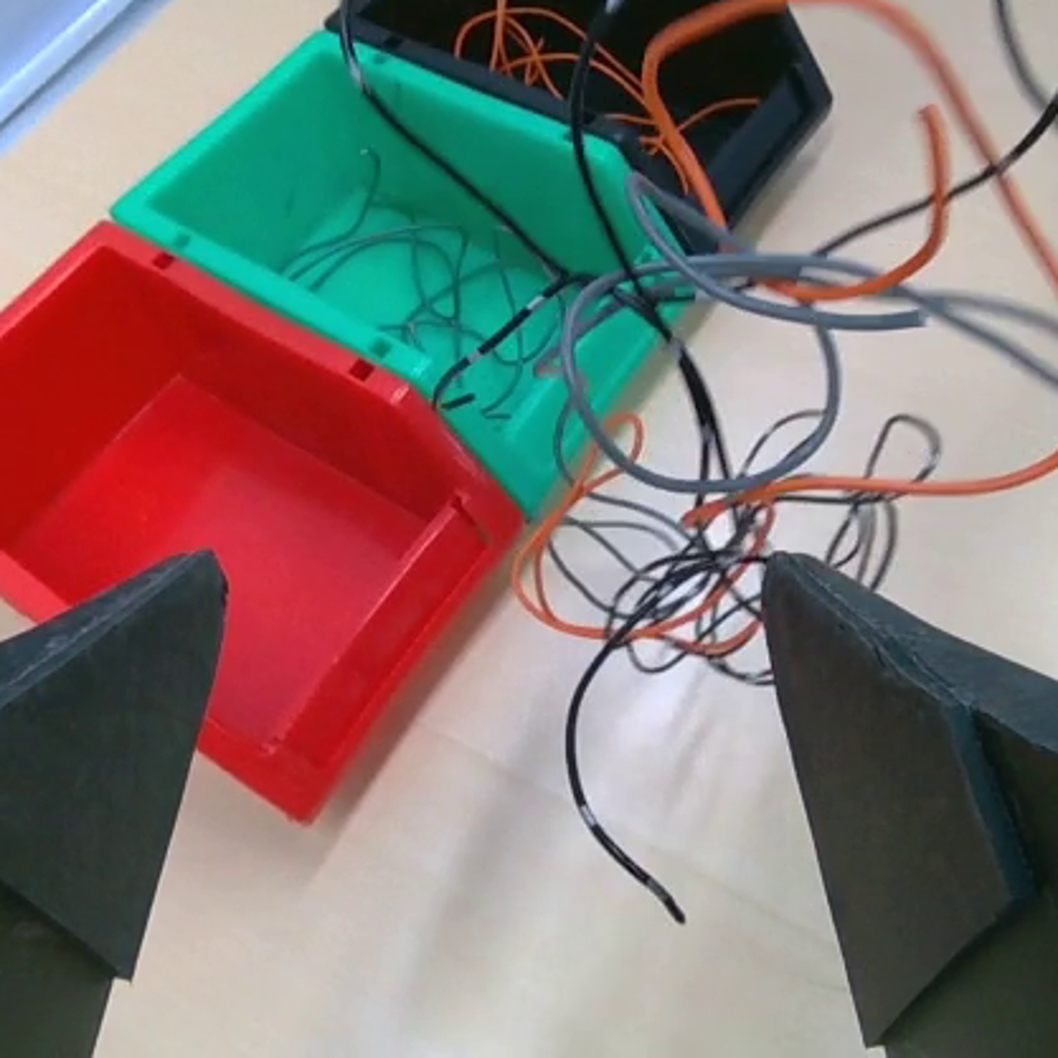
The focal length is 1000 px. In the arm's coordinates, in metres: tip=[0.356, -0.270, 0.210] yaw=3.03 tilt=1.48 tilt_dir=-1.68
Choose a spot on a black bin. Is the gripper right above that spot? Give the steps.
Black bin: pixel (412, 11)
Spot straight below the gripper: (565, 856)
Error right in the image ≈ -0.054 m
Error up in the image ≈ 0.333 m
Image right, in the arm's axes = (cos(yaw), sin(yaw)) = (cos(3.03), sin(3.03)) = (-0.994, 0.111)
Image up, in the arm's axes = (-sin(yaw), cos(yaw)) = (-0.111, -0.994)
Move = error right × image right + error up × image up = -0.054 × (-0.994, 0.111) + 0.333 × (-0.111, -0.994) = (0.017, -0.337) m
Goal = tip + move = (0.356, -0.270) + (0.017, -0.337) = (0.373, -0.607) m
Length of the move = √(0.017² + (-0.337)²) = 0.337 m
Lined up (within 0.02 m)? 0.337 ≥ 0.02, so no
